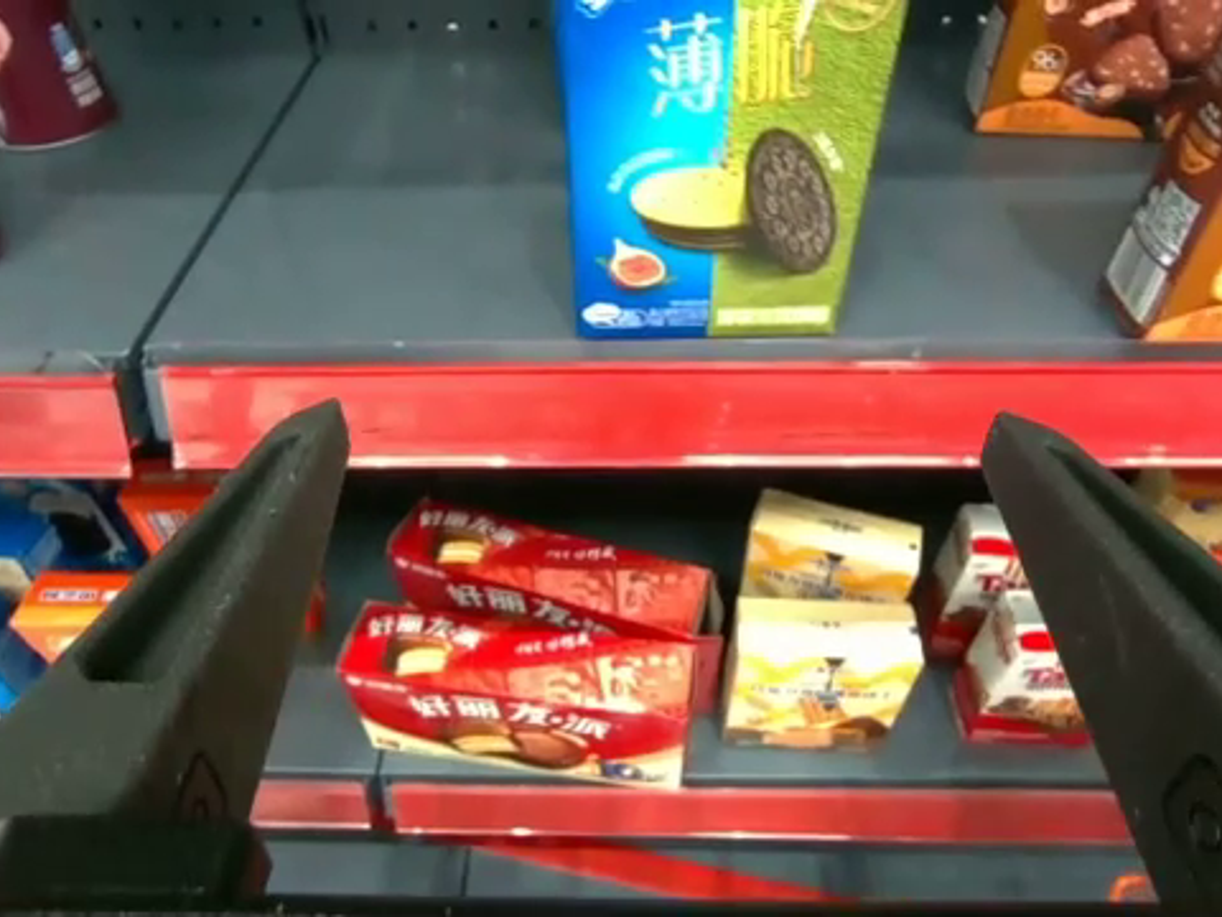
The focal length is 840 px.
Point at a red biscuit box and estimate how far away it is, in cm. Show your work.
Pixel: (500, 691)
Edge pixels: (338, 668), (688, 719)
Size in the image = √((688 - 338)² + (719 - 668)²) = 354 px
Actual size ≈ 23.2 cm
Distance from the camera = focal length × actual size / size in the image = 840 × 23.2 / 354 = 55.1 cm
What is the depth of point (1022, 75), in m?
0.396
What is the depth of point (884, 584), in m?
0.577
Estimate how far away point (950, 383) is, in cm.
31.0
